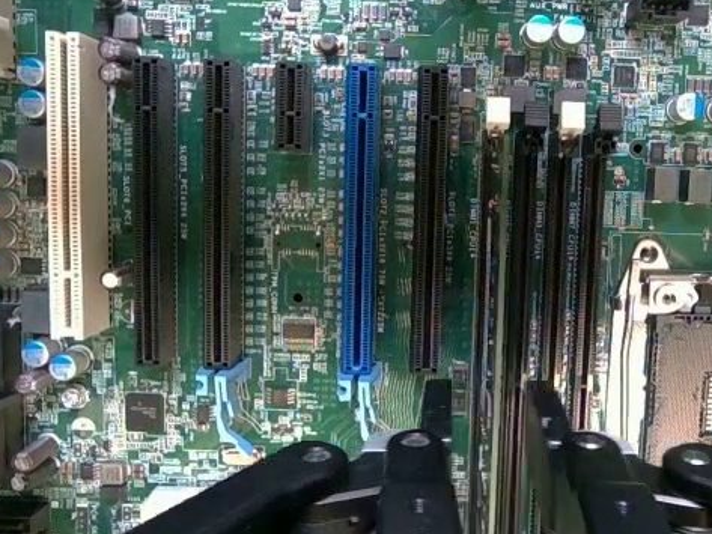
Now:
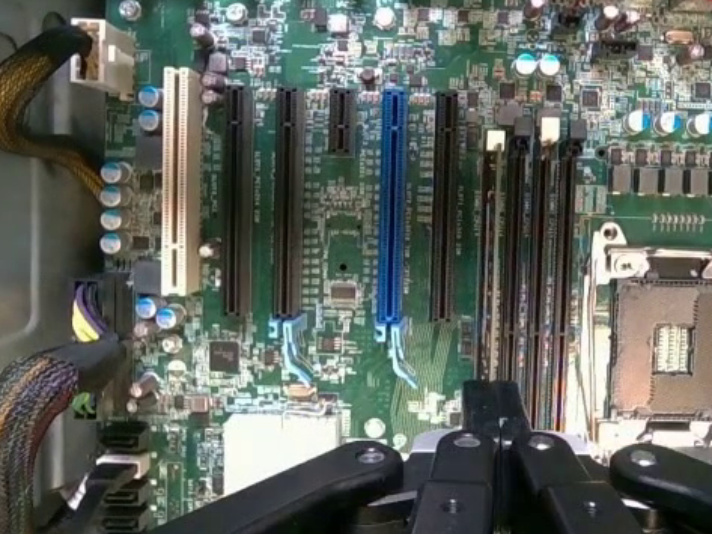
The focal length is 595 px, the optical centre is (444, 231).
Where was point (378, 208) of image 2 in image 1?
[342, 221]
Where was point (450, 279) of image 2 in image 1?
[438, 314]
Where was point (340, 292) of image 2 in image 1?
[295, 330]
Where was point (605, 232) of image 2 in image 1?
[642, 252]
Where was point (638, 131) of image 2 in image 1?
[688, 120]
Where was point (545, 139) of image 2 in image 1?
[566, 130]
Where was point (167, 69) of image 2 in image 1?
[50, 34]
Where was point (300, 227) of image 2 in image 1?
[239, 246]
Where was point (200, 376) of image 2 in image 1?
[114, 438]
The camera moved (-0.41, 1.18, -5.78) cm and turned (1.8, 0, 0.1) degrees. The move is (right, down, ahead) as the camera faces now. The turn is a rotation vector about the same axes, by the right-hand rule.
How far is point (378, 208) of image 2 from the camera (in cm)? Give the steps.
In image 1: (342, 221)
Lens distortion: small
Corrected for the turn = (342, 221) rotated by (-1.8, 0, -0.1) degrees = (342, 240)
Parallax in x = 342 − 378 = -36 px
Pixels from centre = 342 − 444 = -102 px
Depth = (focal length × move right − pixels from centre × move ahead) ÷ parallax = (595 × (-0.41) − (-102) × (-5.78)) ÷ (-36) = (-243.95 − 589.56) ÷ (-36) = -833.51 ÷ (-36) = 23.2 cm
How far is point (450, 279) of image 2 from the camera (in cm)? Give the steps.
In image 1: (438, 314)
Lens distortion: small
Corrected for the turn = (438, 314) rotated by (-1.8, 0, -0.1) degrees = (438, 333)
Parallax in y = 333 − 279 = 54 px
Pixels from centre = 333 − 231 = 102 px
Depth = (focal length × move down − pixels from centre × move ahead) ÷ parallax = (595 × 1.18 − 102 × (-5.78)) ÷ 54 = (702.1 − (-589.56)) ÷ 54 = 1291.66 ÷ 54 = 23.9 cm
